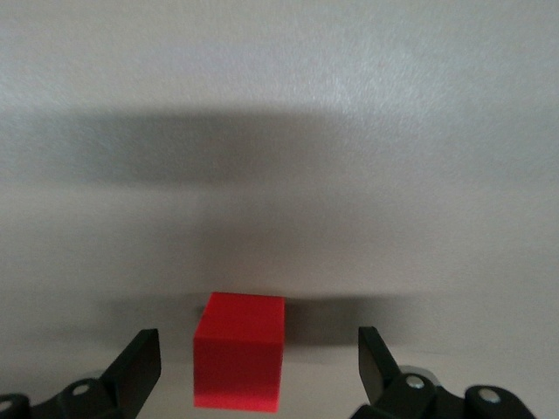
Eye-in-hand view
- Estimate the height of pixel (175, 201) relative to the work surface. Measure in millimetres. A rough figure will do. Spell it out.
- Zero millimetres.
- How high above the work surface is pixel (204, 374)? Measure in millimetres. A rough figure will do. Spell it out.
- Thirty-one millimetres.
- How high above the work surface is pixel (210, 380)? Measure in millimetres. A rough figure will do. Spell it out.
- Thirty-one millimetres.
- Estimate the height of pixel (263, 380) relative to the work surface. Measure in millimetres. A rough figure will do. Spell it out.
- Thirty-two millimetres.
